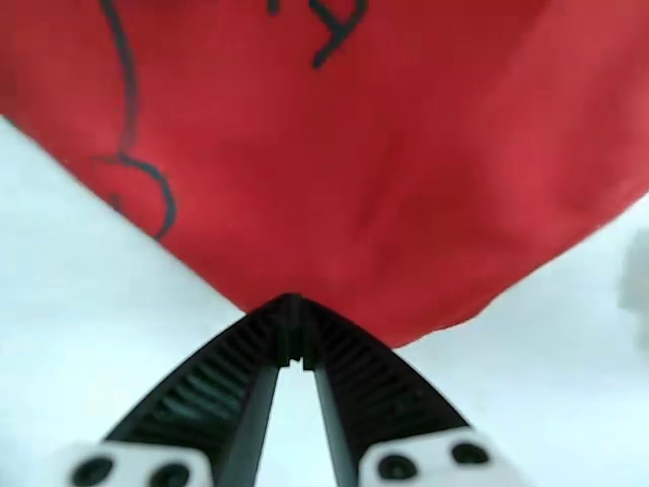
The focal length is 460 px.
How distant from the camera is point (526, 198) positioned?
132 millimetres

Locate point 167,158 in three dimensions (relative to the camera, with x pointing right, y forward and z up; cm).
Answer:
(-4.4, 13.1, 2.4)

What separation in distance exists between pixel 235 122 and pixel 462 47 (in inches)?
2.49

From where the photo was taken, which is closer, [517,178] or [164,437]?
[164,437]

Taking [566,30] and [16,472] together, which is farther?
[16,472]

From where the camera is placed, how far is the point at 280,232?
14.0 centimetres

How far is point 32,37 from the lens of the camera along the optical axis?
0.385ft

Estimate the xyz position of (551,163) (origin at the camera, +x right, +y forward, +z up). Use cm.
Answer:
(6.4, 13.0, 2.2)

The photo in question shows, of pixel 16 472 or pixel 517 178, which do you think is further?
pixel 16 472

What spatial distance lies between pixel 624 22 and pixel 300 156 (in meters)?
0.090

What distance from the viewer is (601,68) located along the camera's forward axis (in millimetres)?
121

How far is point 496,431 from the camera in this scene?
0.188m

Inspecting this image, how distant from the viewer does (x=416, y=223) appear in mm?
138

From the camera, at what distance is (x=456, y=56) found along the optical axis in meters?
0.120

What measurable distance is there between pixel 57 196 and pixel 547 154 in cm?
14.5

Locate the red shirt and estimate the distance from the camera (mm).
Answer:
(335, 153), 131 mm

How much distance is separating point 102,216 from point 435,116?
0.105 meters

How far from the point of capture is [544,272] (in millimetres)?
155
